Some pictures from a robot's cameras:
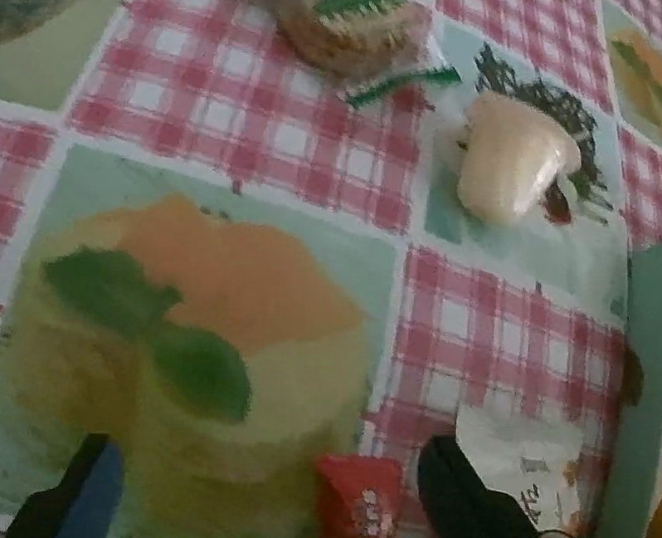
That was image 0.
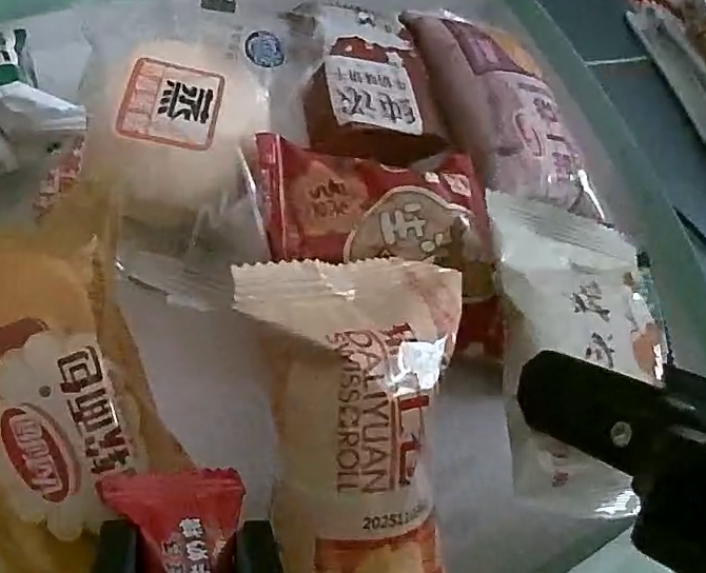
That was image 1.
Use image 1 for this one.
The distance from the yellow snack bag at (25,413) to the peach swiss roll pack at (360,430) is 2.6 inches.
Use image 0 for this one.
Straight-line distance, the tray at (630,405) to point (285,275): 6.1 inches.
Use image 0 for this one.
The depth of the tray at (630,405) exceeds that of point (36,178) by 1.9 inches.
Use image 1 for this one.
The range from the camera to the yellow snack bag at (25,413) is 4.3 inches.
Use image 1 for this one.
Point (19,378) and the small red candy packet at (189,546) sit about 1.8 inches from each other.
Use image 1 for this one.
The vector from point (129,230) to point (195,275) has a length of 0.8 inches.
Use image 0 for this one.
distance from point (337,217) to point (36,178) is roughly 3.9 inches
